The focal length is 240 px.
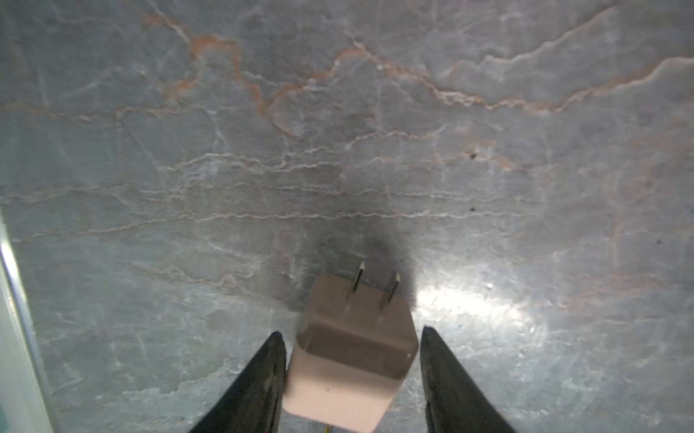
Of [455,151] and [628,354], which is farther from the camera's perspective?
[628,354]

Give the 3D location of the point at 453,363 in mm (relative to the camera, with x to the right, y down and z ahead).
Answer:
(32, 45, 75)

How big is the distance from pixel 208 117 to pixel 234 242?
45 mm

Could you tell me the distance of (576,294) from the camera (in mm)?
103

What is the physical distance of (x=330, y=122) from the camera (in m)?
0.085

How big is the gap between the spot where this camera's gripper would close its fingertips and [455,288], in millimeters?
49

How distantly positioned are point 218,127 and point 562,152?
0.122 meters

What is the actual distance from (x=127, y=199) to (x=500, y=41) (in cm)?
14.3

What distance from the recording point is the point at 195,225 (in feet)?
0.318

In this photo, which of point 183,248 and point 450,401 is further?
point 183,248

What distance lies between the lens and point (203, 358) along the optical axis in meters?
0.117

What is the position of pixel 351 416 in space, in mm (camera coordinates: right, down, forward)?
(0, 71, 88)

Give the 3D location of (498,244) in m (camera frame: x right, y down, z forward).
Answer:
(0.059, 0.013, 0.097)

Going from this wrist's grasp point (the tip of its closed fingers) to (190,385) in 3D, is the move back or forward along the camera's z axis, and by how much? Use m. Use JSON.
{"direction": "forward", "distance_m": 0.027}

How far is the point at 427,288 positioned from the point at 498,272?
0.097 feet

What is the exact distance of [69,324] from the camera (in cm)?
11.3

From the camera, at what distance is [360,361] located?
3.21 inches

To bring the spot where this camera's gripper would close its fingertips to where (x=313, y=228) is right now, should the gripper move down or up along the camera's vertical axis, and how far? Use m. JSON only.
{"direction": "up", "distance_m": 0.043}

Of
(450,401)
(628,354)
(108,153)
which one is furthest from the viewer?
(628,354)

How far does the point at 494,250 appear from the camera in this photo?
9.8 cm

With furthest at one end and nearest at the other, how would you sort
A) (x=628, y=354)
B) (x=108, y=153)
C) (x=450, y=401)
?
(x=628, y=354) > (x=108, y=153) > (x=450, y=401)

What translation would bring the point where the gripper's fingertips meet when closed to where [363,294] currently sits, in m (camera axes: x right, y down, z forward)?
(0.005, -0.018, 0.002)

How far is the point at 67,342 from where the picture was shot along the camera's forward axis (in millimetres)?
116

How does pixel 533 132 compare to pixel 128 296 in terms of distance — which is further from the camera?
pixel 128 296

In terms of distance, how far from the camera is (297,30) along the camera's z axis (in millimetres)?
77

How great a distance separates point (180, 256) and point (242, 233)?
29 millimetres

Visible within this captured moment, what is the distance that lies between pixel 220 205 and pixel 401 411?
0.128 meters
